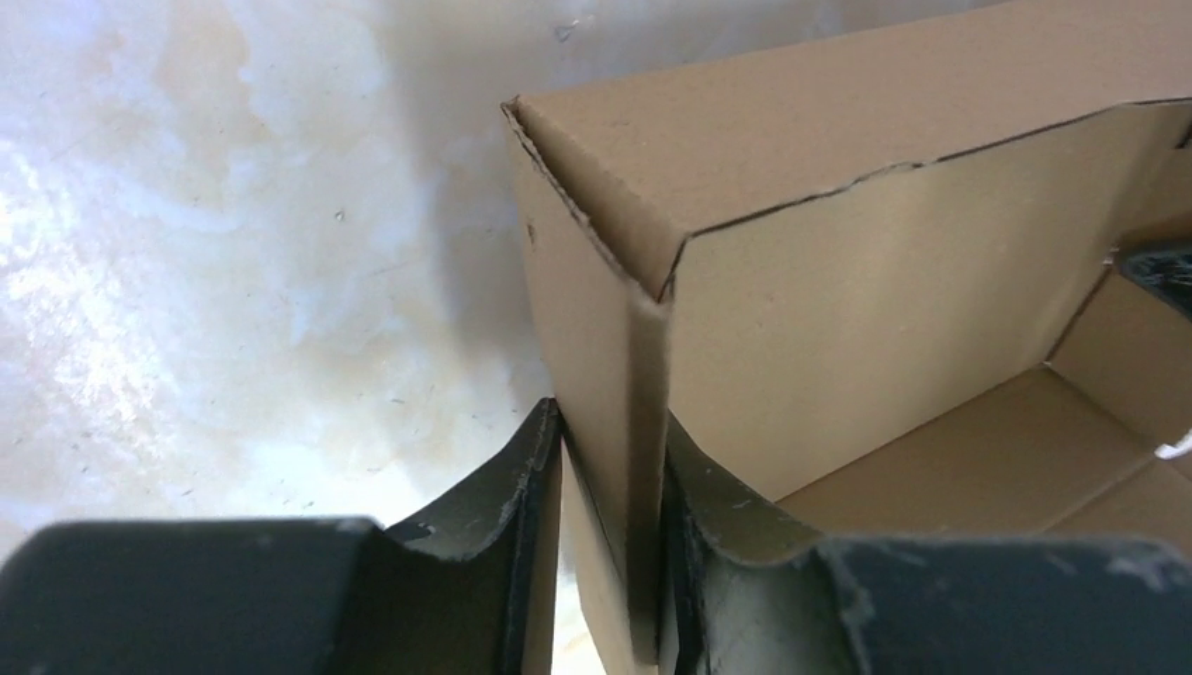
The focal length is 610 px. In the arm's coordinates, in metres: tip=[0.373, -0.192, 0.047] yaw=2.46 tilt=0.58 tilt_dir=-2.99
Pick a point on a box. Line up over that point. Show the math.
Box: at (830, 217)
Going straight down, the gripper lands at: (559, 358)
Offset right in the image: about 0.071 m
Offset up in the image: about 0.040 m
Image right, in the arm's axes = (cos(yaw), sin(yaw)) = (cos(2.46), sin(2.46)) = (-0.777, 0.630)
Image up, in the arm's axes = (-sin(yaw), cos(yaw)) = (-0.630, -0.777)
Move = offset right * image right + offset up * image up = 0.071 * (-0.777, 0.630) + 0.040 * (-0.630, -0.777) = (-0.080, 0.014) m
Target = tip + move = (0.373, -0.192) + (-0.080, 0.014) = (0.293, -0.178) m
Distance to move = sqrt((-0.080)^2 + 0.014^2) = 0.081 m
Lined up already (within 0.02 m)? 0.081 >= 0.02, so no
